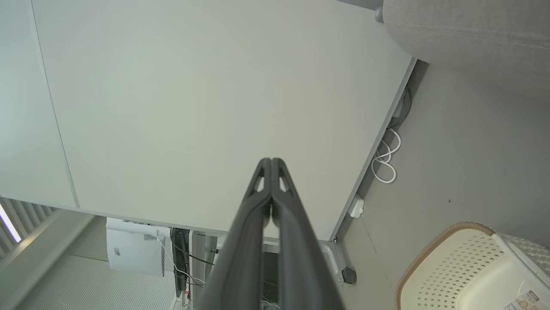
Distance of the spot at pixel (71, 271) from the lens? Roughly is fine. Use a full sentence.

In camera coordinates, the spot at pixel (71, 271) has a depth of 227 cm.

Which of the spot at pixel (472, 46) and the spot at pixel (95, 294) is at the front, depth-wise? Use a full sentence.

Of the two, the spot at pixel (472, 46) and the spot at pixel (95, 294), the one nearest the camera is the spot at pixel (472, 46).

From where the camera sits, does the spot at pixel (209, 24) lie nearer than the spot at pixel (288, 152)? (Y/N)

Y.

